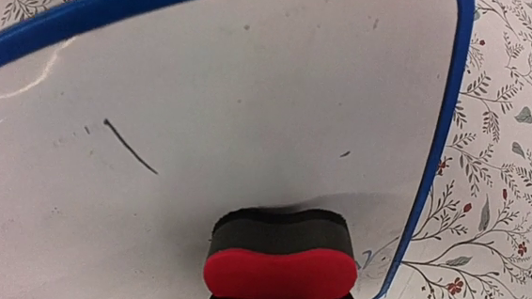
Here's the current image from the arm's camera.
(1) Where would you grab the short black marker stroke at pixel column 129, row 149, its right or left side, to pull it out toward the nearest side edge of the image?
Solution: Left.
(2) Seen through the front of a slide of this image, which side holds the short black marker stroke at pixel column 129, row 149, left or right?
Solution: Left.
